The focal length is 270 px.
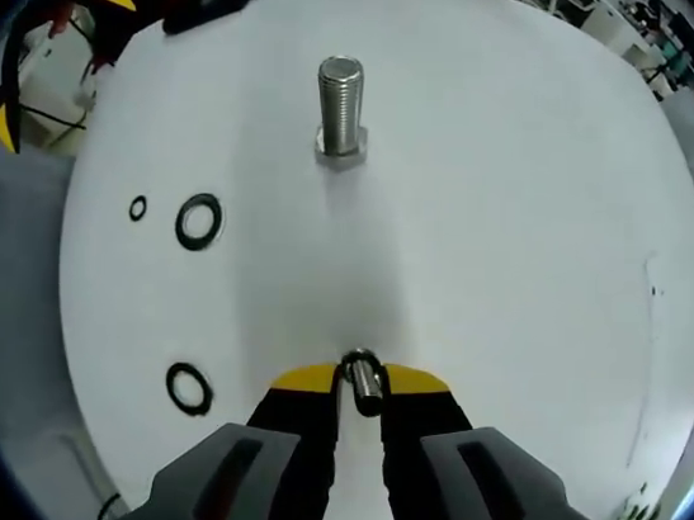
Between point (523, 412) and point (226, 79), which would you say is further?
point (226, 79)

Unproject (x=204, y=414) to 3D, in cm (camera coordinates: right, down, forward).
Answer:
(-8.5, 9.3, 12.6)

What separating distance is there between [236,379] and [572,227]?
0.249 metres

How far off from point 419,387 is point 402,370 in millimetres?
14

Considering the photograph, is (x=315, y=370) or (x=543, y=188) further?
(x=543, y=188)

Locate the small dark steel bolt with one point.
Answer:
[366, 378]

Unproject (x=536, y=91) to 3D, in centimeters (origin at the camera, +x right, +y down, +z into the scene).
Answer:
(18.1, -15.8, 17.1)

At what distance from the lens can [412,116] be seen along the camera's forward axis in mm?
159

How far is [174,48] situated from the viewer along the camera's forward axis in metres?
0.174

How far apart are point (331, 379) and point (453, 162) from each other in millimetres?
142

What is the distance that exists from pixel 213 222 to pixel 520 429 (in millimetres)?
239

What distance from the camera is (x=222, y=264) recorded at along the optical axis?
0.141 metres

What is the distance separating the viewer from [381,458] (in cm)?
12.4

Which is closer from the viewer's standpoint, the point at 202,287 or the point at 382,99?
the point at 202,287

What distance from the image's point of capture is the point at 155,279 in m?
0.138

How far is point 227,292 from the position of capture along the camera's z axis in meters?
0.138

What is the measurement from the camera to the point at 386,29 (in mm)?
176

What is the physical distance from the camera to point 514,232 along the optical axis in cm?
14.7
